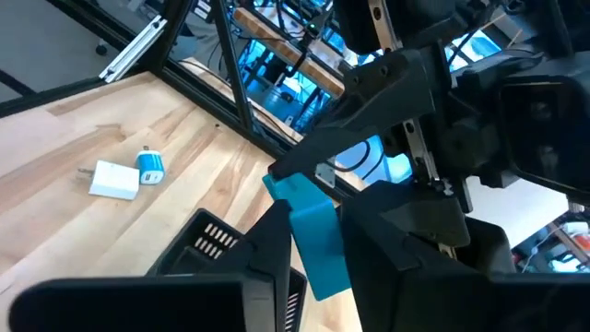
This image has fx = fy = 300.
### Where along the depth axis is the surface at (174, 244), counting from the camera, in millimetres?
288 millimetres

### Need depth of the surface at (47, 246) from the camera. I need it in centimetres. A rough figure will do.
27 centimetres

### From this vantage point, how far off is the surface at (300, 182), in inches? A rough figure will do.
5 inches

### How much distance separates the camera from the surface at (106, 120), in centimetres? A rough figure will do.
43 centimetres

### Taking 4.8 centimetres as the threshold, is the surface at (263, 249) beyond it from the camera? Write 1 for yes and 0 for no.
1

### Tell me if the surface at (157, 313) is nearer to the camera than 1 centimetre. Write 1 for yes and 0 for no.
0

